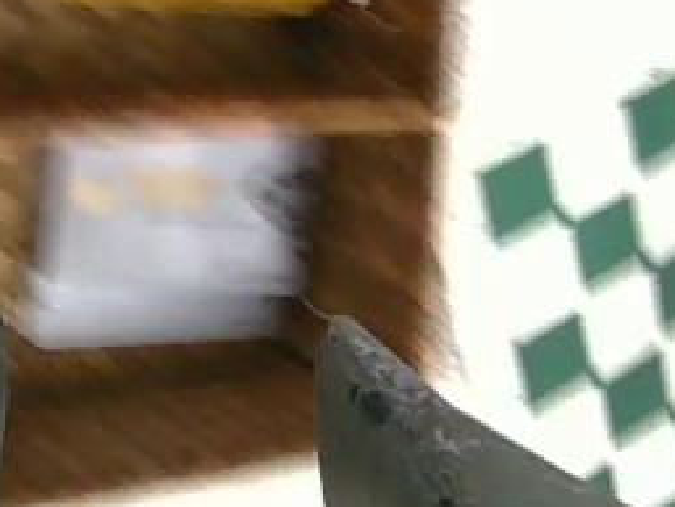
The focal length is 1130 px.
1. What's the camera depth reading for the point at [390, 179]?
approx. 13.2in
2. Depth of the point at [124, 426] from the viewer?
approx. 12.6in
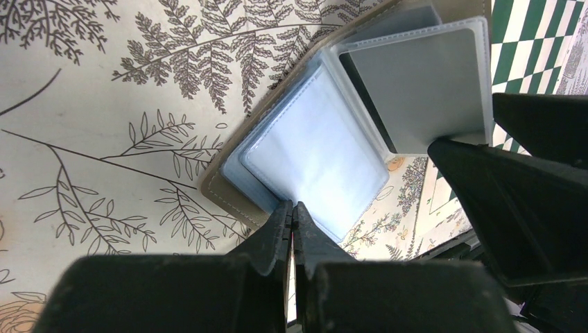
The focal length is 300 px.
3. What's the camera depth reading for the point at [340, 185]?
approx. 6.4in
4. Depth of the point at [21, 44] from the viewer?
approx. 3.1in
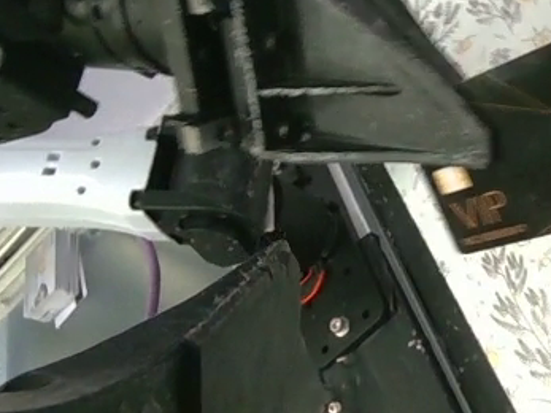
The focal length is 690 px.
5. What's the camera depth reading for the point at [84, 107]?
approx. 13.4in
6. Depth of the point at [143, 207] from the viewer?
approx. 17.5in
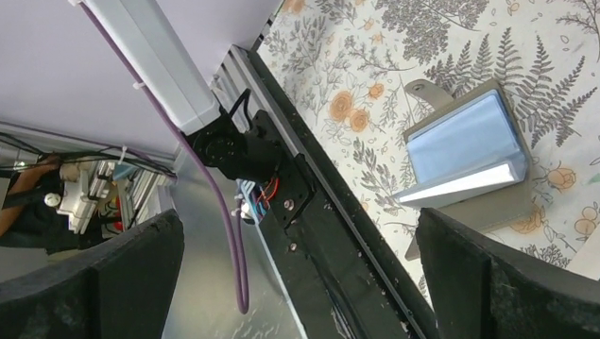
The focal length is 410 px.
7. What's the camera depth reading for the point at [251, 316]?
approx. 22.1in
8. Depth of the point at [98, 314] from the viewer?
approx. 3.5in
